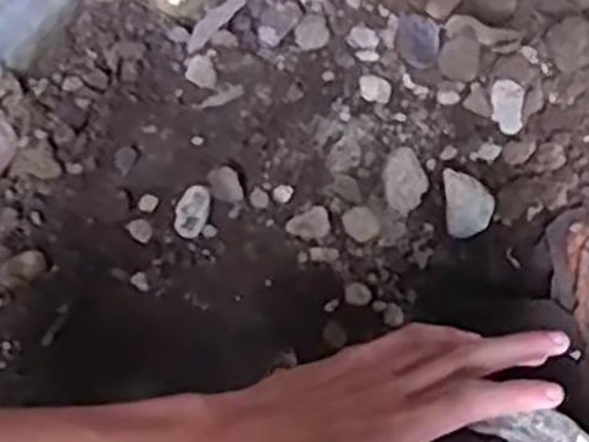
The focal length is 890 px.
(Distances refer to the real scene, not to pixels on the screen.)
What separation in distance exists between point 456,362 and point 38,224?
1.249 feet

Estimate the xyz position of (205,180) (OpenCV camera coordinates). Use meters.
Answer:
(-0.061, -0.029, 0.658)

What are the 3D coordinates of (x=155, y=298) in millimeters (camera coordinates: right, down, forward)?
(-95, 55, 663)

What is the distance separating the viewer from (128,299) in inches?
26.21

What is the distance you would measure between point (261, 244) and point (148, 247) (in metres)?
0.08

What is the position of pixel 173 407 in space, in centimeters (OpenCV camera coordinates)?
(-5.4, 8.6, 43.3)

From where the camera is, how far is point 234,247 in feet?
2.14

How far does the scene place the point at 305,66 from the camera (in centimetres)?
68.7

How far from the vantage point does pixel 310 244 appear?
64.0 cm

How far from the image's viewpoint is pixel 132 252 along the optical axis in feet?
2.19

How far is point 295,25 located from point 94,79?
0.15 metres

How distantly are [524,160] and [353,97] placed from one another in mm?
138

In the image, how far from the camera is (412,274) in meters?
0.65

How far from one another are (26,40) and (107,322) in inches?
8.24

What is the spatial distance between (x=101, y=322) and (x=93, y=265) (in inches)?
1.63

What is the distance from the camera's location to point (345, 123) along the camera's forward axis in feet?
2.17

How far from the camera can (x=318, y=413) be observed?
43.5cm

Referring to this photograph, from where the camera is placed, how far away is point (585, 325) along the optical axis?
0.59 m
